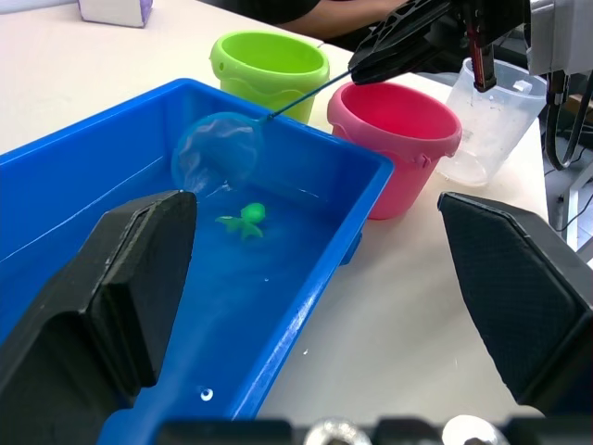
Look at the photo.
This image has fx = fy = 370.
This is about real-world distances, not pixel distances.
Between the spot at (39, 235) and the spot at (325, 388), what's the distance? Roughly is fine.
201 mm
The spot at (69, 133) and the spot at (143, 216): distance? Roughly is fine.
196 mm
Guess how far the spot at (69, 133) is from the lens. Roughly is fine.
223 mm
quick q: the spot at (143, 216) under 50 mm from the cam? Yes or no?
no
